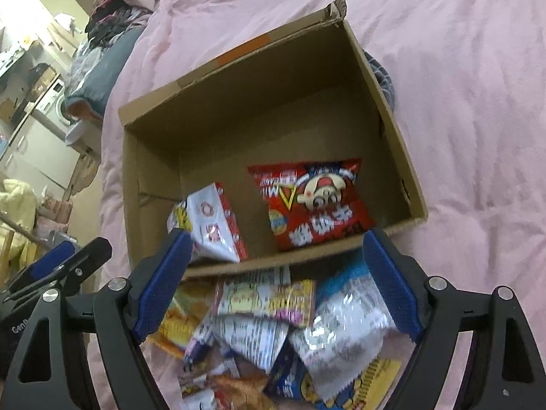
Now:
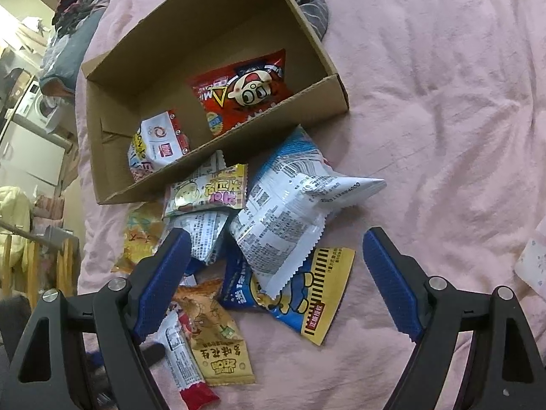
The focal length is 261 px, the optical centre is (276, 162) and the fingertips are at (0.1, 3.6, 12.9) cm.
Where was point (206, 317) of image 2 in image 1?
[250, 406]
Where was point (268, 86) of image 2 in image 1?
[340, 192]
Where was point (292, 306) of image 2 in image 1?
[337, 403]
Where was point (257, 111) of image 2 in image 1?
[324, 218]
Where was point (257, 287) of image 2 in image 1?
[307, 386]
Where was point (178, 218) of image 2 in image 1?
[231, 317]
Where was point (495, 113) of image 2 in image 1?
[541, 241]
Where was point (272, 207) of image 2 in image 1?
[345, 337]
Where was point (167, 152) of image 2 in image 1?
[216, 235]
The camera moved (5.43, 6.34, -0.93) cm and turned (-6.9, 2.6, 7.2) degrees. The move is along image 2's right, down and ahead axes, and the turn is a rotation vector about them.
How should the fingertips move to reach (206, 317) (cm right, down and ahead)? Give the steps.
In image 1: (250, 406)
Lens distortion: too large to triangulate
Depth ≈ 18.1 cm
Right of the camera ≈ -5.7 cm
Down from the camera ≈ 12.8 cm
From the fingertips = (right, down, depth) - fingertips = (-5.7, 12.8, 18.1) - (0.1, 3.6, 12.9) = (-5.8, 9.2, 5.2) cm
Would the fingertips close on that exact spot? no
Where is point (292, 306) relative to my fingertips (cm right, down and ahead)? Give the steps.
In image 1: (337, 403)
Lens distortion: too large to triangulate
Depth ≈ 17.3 cm
Right of the camera ≈ 1.2 cm
Down from the camera ≈ 10.7 cm
From the fingertips = (right, down, depth) - fingertips = (1.2, 10.7, 17.3) - (0.1, 3.6, 12.9) = (1.1, 7.1, 4.4) cm
Would the fingertips close on that exact spot? no
